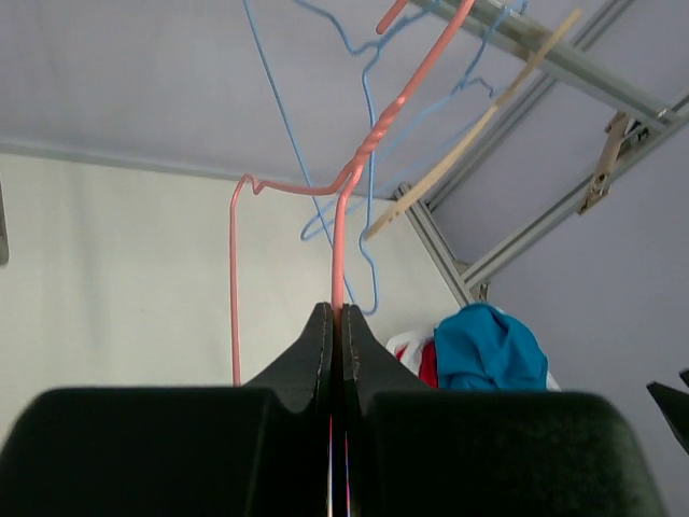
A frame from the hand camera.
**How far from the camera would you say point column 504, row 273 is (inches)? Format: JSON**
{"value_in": 37.2}

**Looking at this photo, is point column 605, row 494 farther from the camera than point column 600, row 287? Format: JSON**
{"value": false}

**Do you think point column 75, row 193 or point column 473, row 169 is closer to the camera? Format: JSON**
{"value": "point column 75, row 193"}

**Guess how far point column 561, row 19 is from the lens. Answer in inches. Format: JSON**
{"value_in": 31.7}

